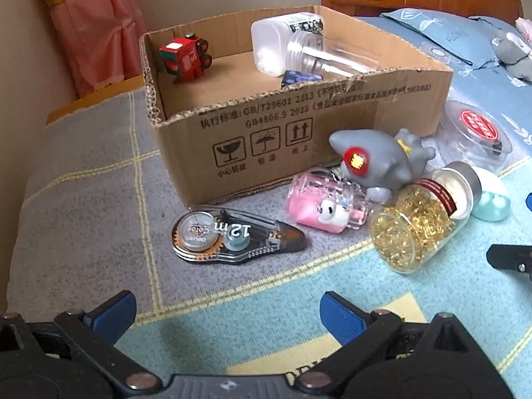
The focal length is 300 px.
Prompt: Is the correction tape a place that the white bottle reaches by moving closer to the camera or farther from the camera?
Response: Closer

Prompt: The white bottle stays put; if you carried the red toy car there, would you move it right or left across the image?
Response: Right

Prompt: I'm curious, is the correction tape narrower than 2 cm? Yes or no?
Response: No

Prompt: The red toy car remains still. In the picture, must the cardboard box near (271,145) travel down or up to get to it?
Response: Up

